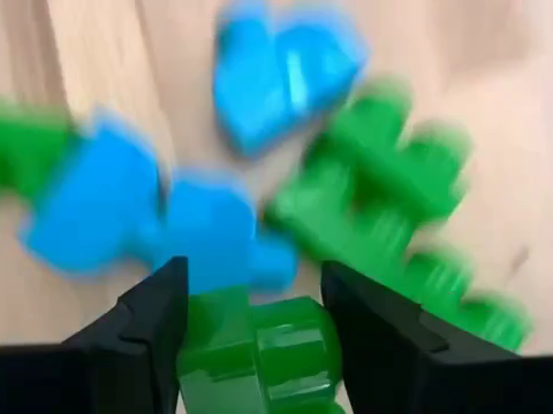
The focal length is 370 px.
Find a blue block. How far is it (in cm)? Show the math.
Position in the image: (287, 70)
Edges: (214, 99), (339, 19)
Apparent span = √((339 - 214)² + (99 - 19)²) = 148 px
Actual span ≈ 6.9 cm
Distance from the camera = focal length · actual span / apparent span = 370 · 6.9 / 148 = 17.2 cm
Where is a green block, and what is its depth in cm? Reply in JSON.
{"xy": [2, 143], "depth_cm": 16.2}
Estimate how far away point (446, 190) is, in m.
0.157
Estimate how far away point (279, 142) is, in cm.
19.6
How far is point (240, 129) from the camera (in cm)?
16.1
